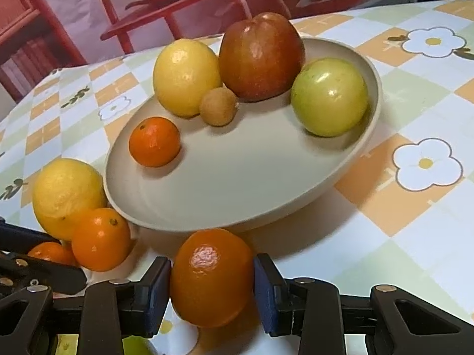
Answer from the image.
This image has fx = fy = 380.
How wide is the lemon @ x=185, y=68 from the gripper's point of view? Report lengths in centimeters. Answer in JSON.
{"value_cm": 5.8}
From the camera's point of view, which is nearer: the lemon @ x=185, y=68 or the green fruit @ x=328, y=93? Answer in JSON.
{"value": "green fruit"}
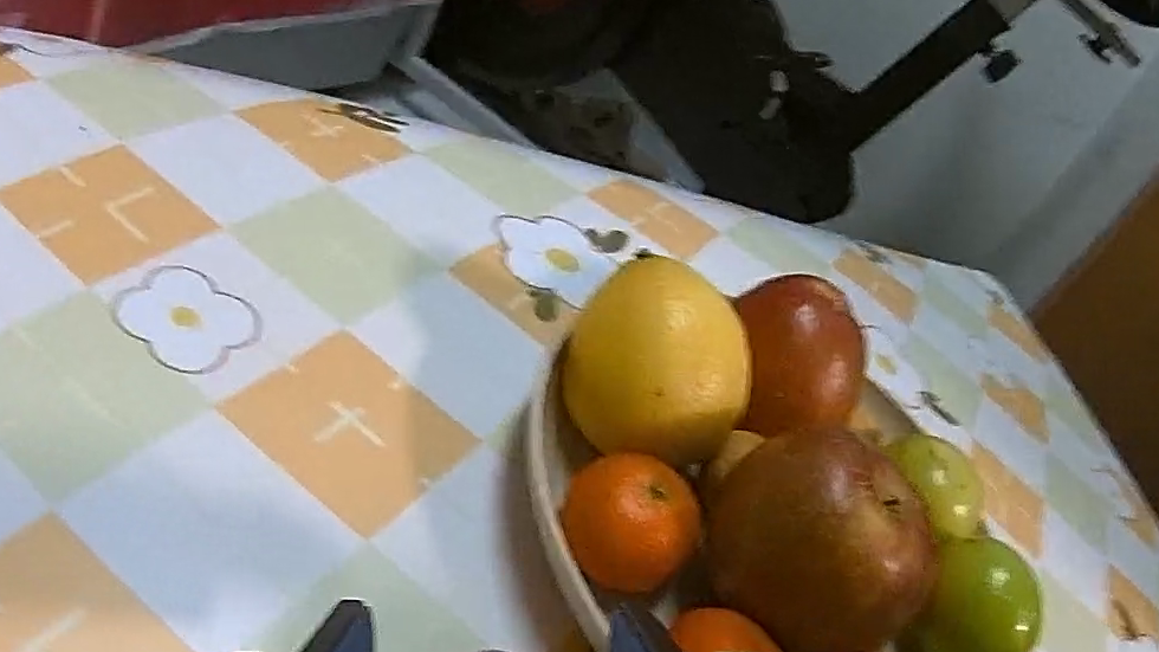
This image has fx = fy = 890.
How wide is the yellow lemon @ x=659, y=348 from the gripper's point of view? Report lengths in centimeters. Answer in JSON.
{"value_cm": 5.4}
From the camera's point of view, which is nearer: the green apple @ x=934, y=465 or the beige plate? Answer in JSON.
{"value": "beige plate"}
